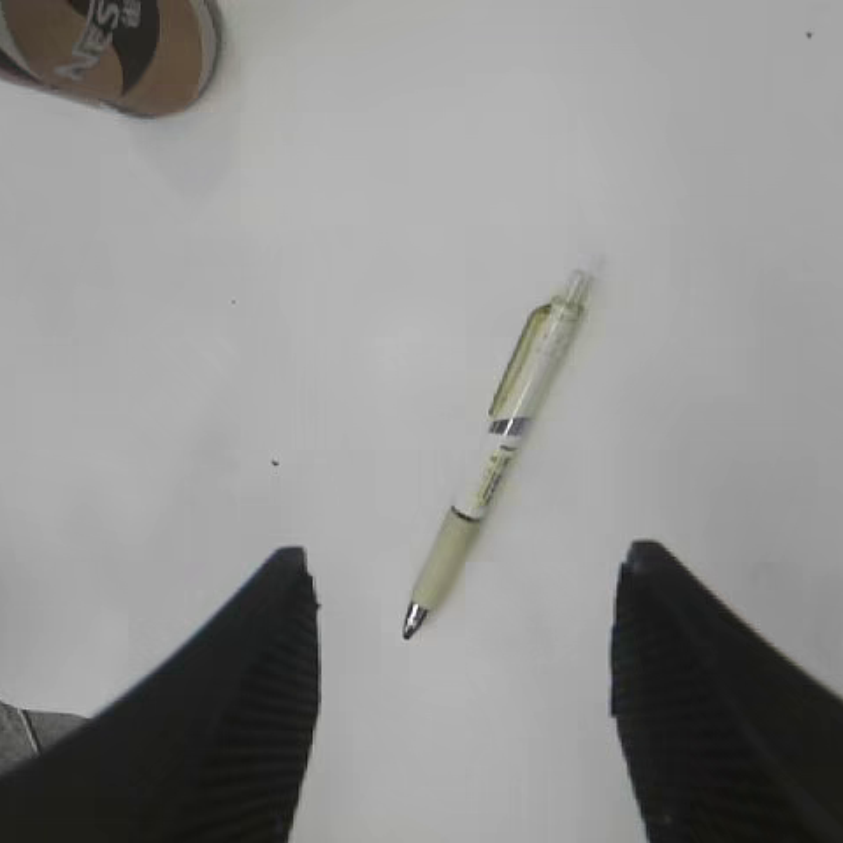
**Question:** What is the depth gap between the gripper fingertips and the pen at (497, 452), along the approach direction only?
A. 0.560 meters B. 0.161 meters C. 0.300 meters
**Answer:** B

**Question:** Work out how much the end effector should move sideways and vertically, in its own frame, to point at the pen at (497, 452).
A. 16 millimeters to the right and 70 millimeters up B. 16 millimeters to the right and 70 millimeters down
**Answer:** B

